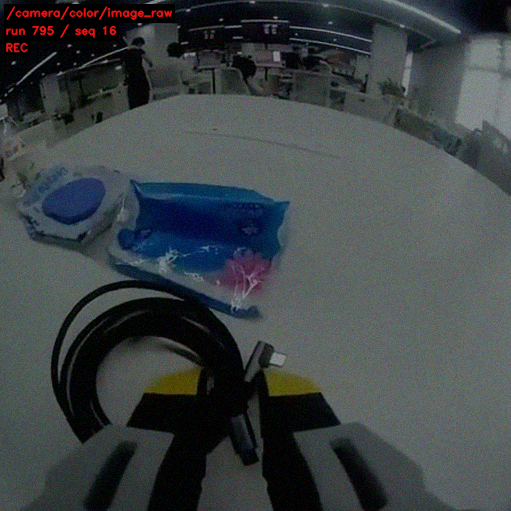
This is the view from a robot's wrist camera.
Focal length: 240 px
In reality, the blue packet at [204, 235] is 7.6 cm wide.
